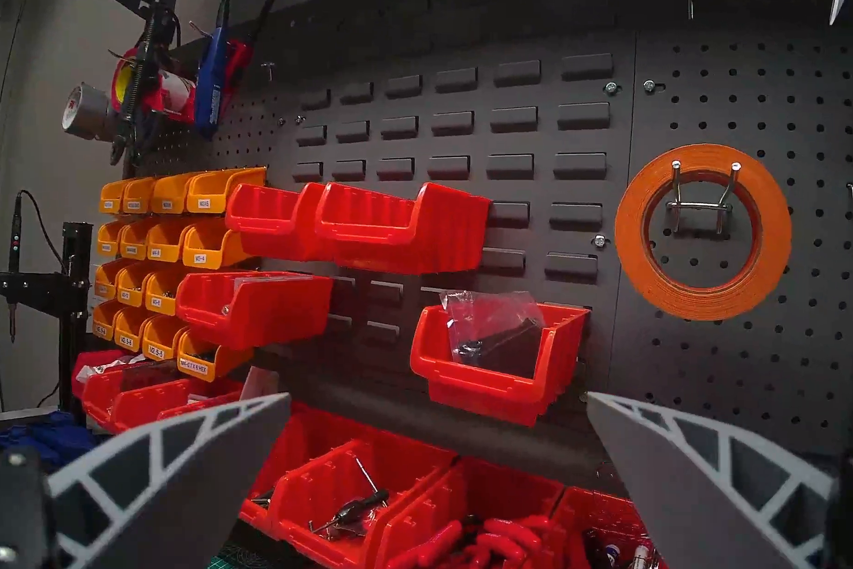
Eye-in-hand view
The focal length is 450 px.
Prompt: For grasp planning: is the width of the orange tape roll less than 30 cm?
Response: Yes

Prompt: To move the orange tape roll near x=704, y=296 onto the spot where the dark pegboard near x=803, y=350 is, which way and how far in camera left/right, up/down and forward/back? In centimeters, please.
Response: Right 13.2 cm; down 4.9 cm; forward 5.6 cm

